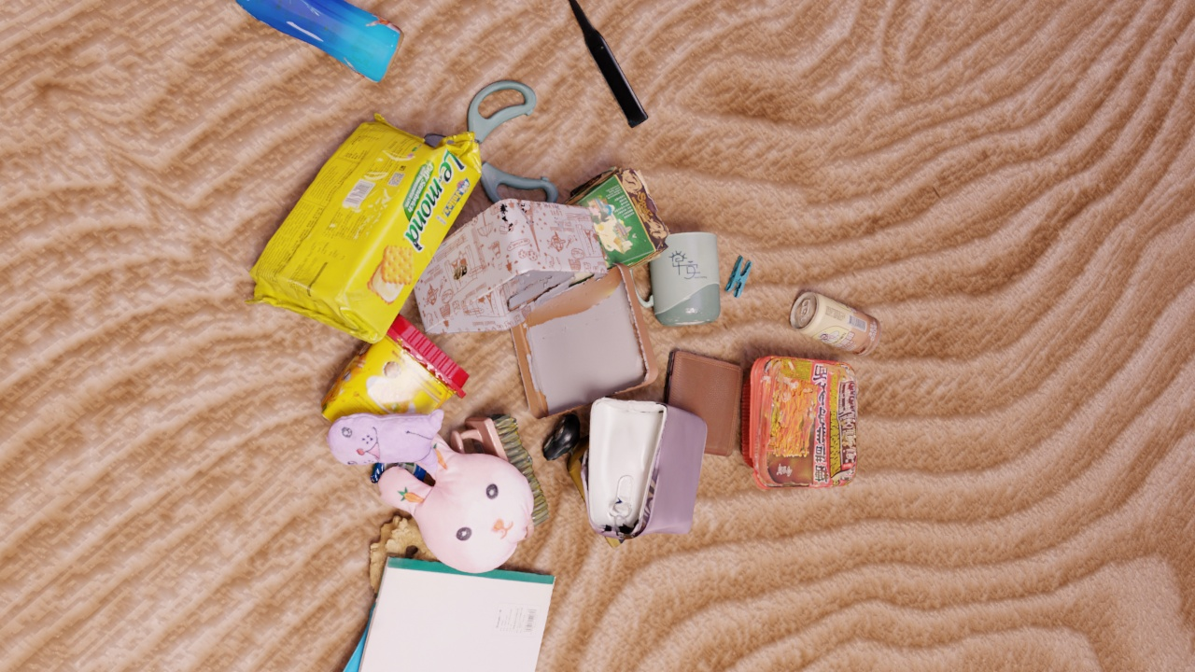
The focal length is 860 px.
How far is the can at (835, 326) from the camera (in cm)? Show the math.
Edges: (791, 305), (877, 341)
Real span across the view ≈ 12.6 cm
Span in the image = √((877 - 791)² + (341 - 305)²) = 93 px
Depth = focal length · real span / span in the image = 860 · 12.6 / 93 = 116.5 cm
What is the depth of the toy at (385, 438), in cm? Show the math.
Edges: (327, 437), (435, 442)
Real span across the view ≈ 10.4 cm
Span in the image = √((435 - 327)² + (442 - 437)²) = 108 px
Depth = focal length · real span / span in the image = 860 · 10.4 / 108 = 82.8 cm
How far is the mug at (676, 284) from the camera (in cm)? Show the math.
Edges: (682, 232), (681, 325)
Real span across the view ≈ 11.4 cm
Span in the image = √((682 - 681)² + (325 - 232)²) = 93 px
Depth = focal length · real span / span in the image = 860 · 11.4 / 93 = 105.4 cm
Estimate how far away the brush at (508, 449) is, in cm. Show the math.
Edges: (453, 430), (547, 520)
Real span across the view ≈ 14.3 cm
Span in the image = √((547 - 453)² + (520 - 430)²) = 130 px
Depth = focal length · real span / span in the image = 860 · 14.3 / 130 = 94.6 cm
